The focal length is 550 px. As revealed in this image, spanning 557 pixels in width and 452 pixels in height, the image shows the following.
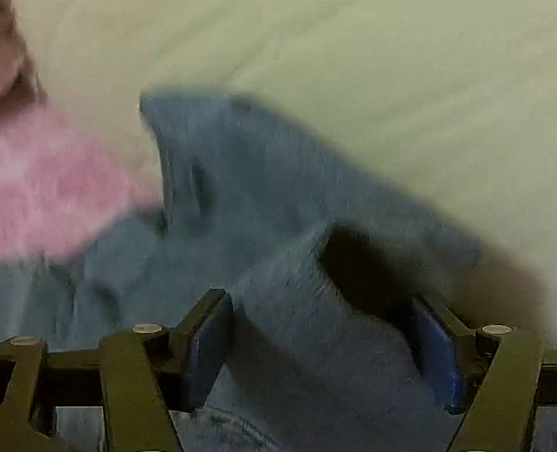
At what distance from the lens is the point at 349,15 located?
26.6 centimetres

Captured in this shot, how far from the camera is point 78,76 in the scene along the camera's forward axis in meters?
0.458

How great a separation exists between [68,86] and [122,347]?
1.487 ft

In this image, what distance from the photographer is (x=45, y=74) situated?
1.705ft

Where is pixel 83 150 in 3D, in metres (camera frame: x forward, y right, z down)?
(0.596, -0.222, -0.082)

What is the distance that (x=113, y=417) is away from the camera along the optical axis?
0.072m

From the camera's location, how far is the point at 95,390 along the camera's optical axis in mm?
91

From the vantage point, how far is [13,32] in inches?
21.73

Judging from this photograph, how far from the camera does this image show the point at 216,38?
326 millimetres

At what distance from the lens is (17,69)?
1.905 feet

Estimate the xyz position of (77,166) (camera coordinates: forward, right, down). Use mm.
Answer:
(586, -225, -63)

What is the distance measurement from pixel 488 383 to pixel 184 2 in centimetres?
32.2

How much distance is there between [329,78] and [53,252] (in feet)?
1.227

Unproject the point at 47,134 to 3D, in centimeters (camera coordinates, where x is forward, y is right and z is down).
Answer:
(62.9, -28.3, -10.6)

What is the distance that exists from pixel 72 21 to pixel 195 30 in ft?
0.535

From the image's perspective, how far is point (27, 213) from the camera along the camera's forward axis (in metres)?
0.569
